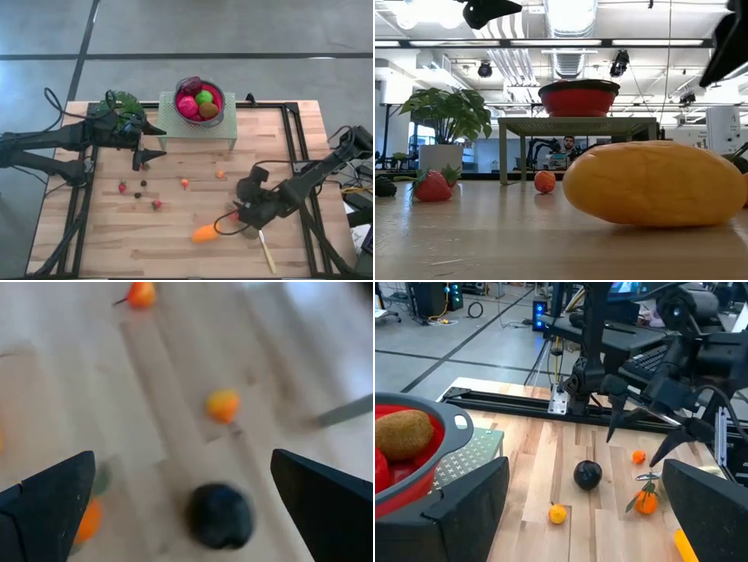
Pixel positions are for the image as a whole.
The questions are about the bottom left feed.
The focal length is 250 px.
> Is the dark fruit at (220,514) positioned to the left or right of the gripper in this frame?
right
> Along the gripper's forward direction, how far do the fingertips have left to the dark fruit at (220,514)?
approximately 6.0 centimeters
